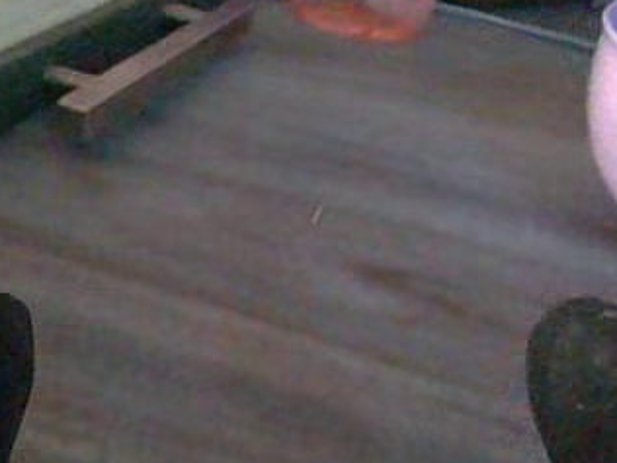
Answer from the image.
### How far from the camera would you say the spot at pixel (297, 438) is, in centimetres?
~17.0 centimetres

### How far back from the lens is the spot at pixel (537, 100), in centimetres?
~37.9 centimetres

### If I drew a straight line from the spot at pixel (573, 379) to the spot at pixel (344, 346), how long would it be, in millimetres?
~110 millimetres

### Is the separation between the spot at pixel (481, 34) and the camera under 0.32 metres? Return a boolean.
false

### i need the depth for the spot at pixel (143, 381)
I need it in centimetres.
~17.4 centimetres

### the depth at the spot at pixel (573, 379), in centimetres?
~9.2 centimetres

